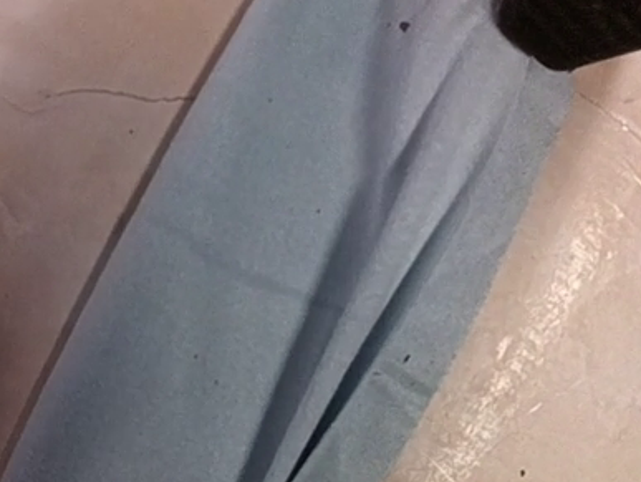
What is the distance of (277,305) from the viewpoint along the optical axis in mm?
100

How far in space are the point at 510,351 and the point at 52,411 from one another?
0.084 meters

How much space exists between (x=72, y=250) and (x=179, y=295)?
2.2 cm

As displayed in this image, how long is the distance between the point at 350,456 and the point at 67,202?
0.069 meters

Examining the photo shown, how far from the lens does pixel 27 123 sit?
0.104 metres

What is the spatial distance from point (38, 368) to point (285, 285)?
48 millimetres

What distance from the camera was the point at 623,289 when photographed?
10.7 centimetres

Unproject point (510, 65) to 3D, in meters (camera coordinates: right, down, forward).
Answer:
(0.038, -0.035, 0.109)

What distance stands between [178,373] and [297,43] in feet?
0.215

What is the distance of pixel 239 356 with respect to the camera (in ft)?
0.322

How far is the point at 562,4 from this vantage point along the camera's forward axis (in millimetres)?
86

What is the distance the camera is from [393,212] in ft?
0.338

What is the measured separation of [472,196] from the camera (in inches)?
4.19

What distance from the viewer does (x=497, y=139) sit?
10.8 centimetres

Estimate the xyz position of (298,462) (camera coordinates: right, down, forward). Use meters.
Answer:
(-0.003, 0.038, 0.096)

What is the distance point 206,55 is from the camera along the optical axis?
0.109m

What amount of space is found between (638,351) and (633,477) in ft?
0.083

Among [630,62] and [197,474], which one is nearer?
[197,474]

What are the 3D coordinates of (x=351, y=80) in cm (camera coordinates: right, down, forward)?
(0.6, -3.0, 10.9)
